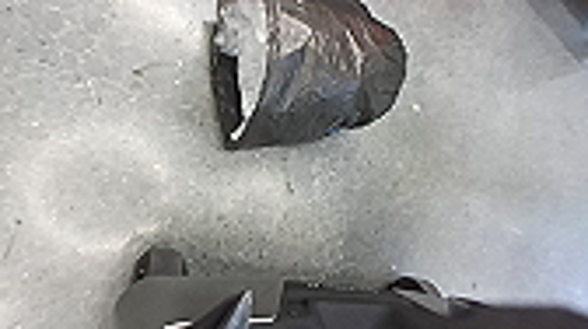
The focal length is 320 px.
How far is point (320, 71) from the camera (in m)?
0.470
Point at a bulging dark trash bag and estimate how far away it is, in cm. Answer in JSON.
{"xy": [309, 57], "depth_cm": 45.4}
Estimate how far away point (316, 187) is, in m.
0.730
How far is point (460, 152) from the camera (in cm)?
96.7
